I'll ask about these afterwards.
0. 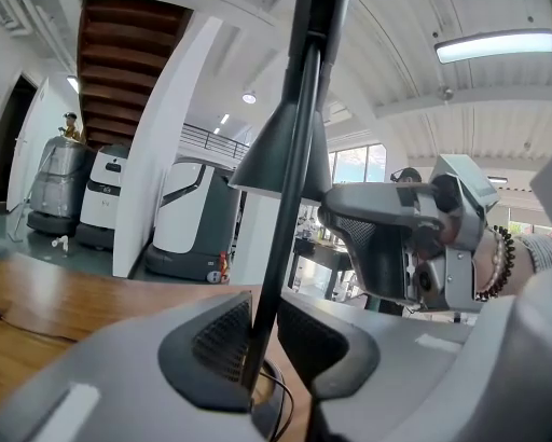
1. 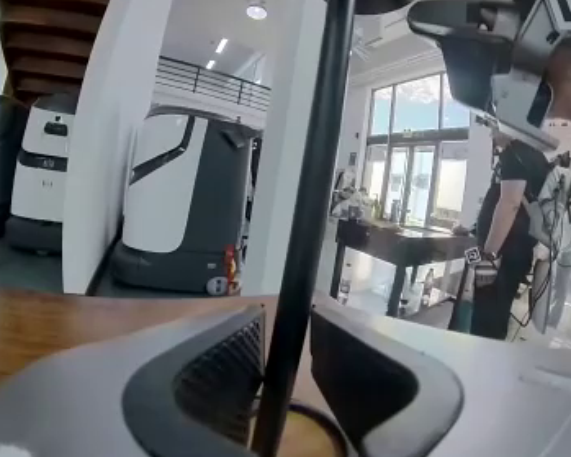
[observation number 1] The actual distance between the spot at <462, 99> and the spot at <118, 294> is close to 155 centimetres.
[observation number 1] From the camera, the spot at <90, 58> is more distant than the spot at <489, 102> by 52 centimetres.
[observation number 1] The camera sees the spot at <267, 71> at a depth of 602 centimetres.
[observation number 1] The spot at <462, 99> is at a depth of 21 centimetres.
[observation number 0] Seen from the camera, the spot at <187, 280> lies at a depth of 124 centimetres.
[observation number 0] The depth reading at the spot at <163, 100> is 76 centimetres.
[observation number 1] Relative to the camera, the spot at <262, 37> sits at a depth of 547 centimetres.
